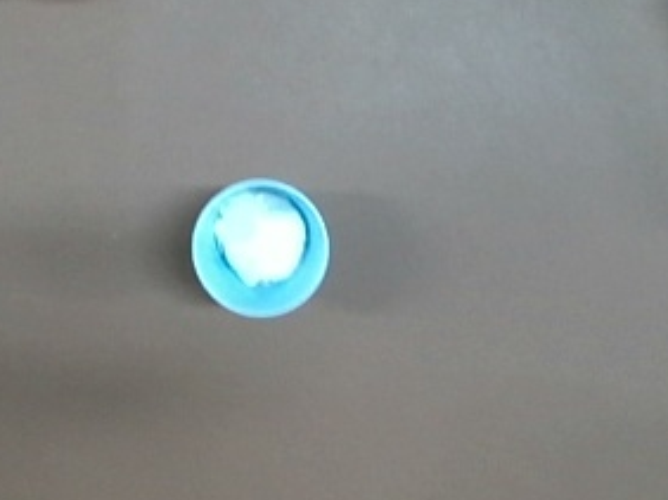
Say how far the spot at pixel (69, 60) is from the spot at pixel (126, 351). In millimetres, please. Reply in plain English. Somewhere around 193 mm.
What's the distance to the spot at pixel (126, 351) from the camera position in millimetres? Reply in plain English. Somewhere near 599 mm.
At what distance from the camera does the spot at pixel (591, 1) appear in millimetres? Reply in plain English. That's 587 mm.
